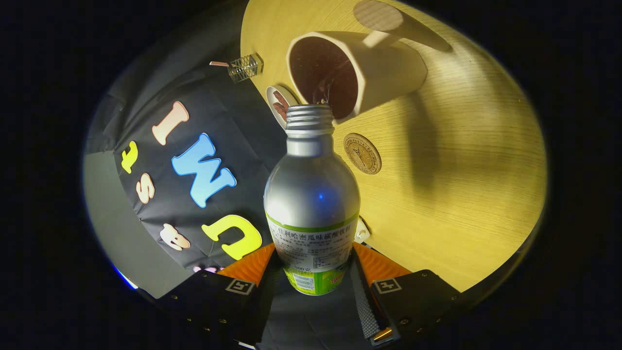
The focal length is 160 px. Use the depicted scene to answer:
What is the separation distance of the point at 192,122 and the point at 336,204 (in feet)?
3.02

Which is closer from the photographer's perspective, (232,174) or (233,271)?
(233,271)

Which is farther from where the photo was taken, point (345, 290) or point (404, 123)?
point (345, 290)

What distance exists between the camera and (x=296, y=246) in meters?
0.09

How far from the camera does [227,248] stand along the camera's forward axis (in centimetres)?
74.6

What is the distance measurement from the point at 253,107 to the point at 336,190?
0.79m

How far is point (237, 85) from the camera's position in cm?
61.6

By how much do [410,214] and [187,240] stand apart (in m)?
1.15

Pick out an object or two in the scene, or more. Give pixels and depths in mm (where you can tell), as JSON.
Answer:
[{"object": "cream cup", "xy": [359, 73]}, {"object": "silver metal bottle", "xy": [311, 194], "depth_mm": 79}, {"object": "round brown coaster", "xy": [363, 153]}, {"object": "wooden table", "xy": [461, 161]}]

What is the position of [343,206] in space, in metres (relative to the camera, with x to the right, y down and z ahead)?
(0.015, 0.015, 0.084)

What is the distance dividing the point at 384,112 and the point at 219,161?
0.75m

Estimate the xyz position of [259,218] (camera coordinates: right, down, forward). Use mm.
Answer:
(-290, 216, 764)

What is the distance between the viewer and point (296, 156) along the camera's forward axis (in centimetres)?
8.6

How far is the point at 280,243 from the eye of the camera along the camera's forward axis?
0.10 metres

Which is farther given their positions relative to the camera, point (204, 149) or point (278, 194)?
point (204, 149)

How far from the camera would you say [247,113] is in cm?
66.8

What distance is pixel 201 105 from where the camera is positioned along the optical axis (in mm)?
586

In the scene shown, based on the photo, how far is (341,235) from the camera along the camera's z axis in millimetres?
90
